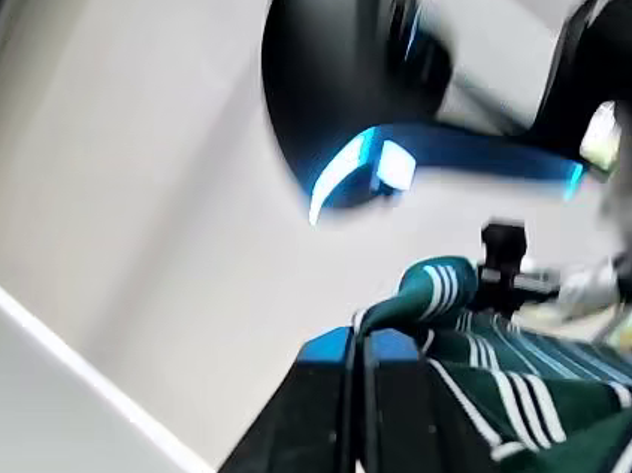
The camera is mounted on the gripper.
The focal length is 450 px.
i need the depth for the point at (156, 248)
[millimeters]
Approximately 1134 millimeters.

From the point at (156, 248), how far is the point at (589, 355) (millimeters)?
Approximately 1084 millimeters.

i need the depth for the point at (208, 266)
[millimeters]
Approximately 1098 millimeters.

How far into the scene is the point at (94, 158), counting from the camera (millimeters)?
Approximately 1178 millimeters.

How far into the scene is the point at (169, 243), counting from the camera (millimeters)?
Approximately 1125 millimeters.

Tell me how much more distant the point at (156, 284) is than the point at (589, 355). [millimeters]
Approximately 964 millimeters.

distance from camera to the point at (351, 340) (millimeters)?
Approximately 90 millimeters.

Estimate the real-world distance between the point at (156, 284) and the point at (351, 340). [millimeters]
Approximately 1120 millimeters.

